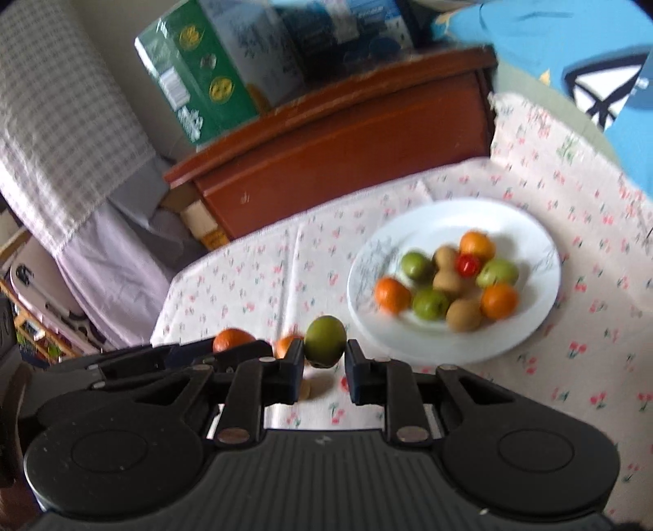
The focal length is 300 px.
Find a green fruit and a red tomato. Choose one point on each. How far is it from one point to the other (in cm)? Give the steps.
Green fruit: at (325, 340), depth ≈ 14.0 cm
Red tomato: at (468, 264), depth ≈ 23.1 cm
Difference across the image ≈ 12.5 cm
Depth difference = 23.1 - 14.0 = 9.1 cm
Total distance = sqrt(difference across the image^2 + depth difference^2) = sqrt(12.5^2 + 9.1^2) = 15.5 cm
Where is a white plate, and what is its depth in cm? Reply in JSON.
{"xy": [411, 340], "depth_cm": 23.0}
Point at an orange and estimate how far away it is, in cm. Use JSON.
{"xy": [500, 299], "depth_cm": 19.7}
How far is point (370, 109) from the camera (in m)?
0.339
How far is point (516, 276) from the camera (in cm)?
21.3
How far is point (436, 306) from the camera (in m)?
0.222
